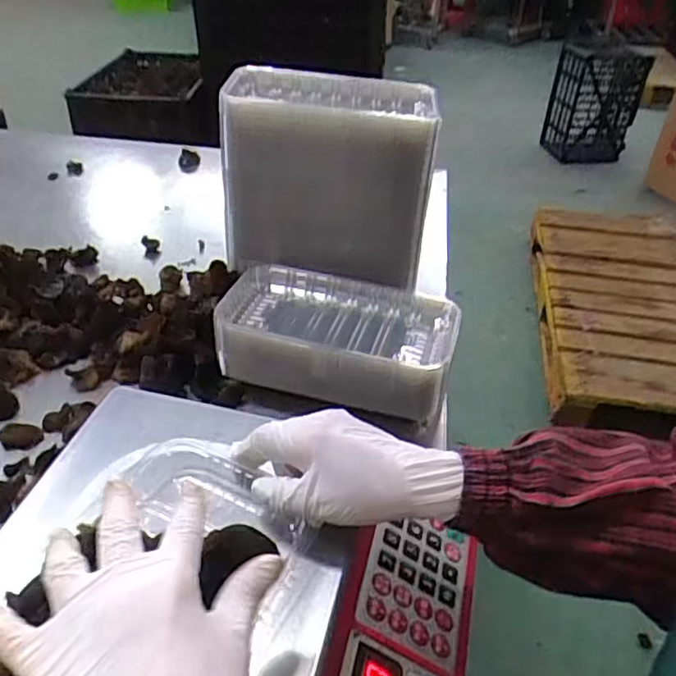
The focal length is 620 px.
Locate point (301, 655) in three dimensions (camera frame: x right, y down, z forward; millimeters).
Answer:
(-20, 172, 337)

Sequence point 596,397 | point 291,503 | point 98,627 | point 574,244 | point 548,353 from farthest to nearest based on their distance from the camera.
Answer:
1. point 574,244
2. point 548,353
3. point 596,397
4. point 291,503
5. point 98,627

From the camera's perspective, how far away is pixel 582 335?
1921mm

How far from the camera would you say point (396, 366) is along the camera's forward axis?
0.594m

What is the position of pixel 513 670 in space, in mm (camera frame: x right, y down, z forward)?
(335, 636, 1190)

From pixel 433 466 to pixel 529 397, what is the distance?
1702 millimetres

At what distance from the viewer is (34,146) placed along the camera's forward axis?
1253mm

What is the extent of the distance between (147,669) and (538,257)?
2282 millimetres

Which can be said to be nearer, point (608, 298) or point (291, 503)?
point (291, 503)

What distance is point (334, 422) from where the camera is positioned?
1.260 feet

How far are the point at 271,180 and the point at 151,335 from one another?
210 millimetres

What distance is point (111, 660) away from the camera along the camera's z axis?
24.0 cm

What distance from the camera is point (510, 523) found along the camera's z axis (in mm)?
362

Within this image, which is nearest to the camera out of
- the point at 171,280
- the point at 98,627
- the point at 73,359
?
the point at 98,627

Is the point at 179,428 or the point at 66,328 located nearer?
the point at 179,428

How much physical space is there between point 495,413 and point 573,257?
776 mm

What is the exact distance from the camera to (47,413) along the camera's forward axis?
2.031 ft

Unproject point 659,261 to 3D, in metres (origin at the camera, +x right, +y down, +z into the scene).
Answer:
(1.236, -0.295, 2.395)

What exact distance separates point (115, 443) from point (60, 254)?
0.508 metres

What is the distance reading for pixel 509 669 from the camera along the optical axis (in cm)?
119.0

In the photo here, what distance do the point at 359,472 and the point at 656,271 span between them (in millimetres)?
2294

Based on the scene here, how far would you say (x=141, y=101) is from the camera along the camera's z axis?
209.4 cm

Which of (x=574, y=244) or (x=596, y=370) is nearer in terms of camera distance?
(x=596, y=370)
